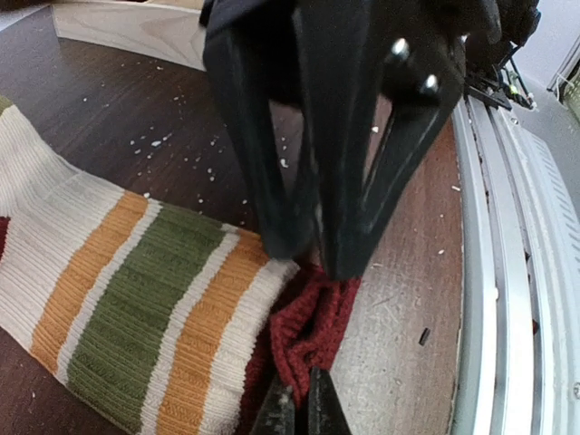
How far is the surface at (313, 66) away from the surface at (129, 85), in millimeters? Around 200 millimeters, point to point.
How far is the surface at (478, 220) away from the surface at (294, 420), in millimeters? Around 163 millimeters, point to point.
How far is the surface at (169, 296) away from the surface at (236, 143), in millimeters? Around 61 millimeters, point to point.
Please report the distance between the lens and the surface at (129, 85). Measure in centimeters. About 19.2 centimeters from the camera.
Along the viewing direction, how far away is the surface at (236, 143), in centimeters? Roughly 9.6 centimeters from the viewpoint.
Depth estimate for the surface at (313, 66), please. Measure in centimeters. About 6.1 centimeters from the camera.
